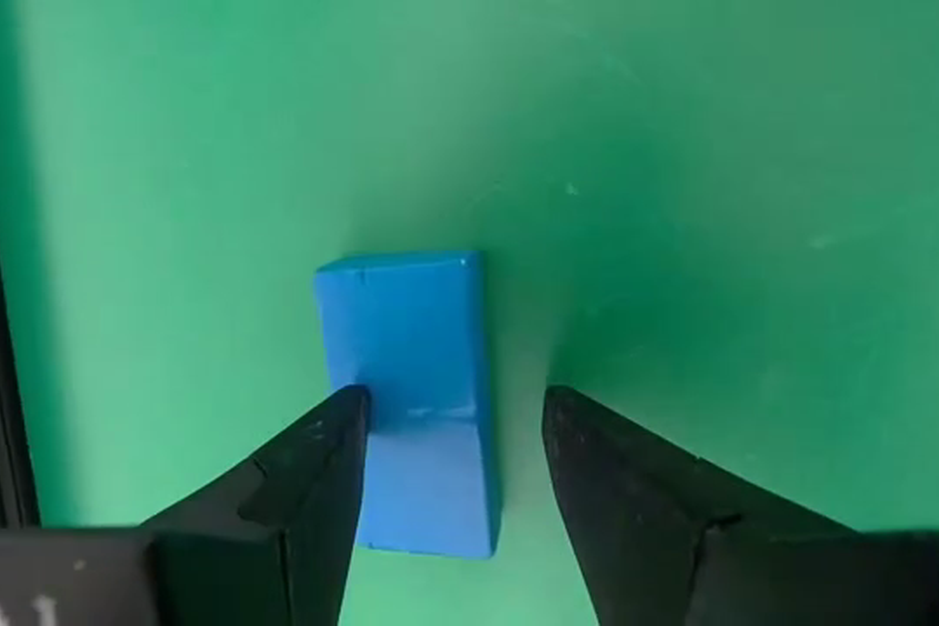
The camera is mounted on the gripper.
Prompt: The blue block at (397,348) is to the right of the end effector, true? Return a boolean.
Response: false

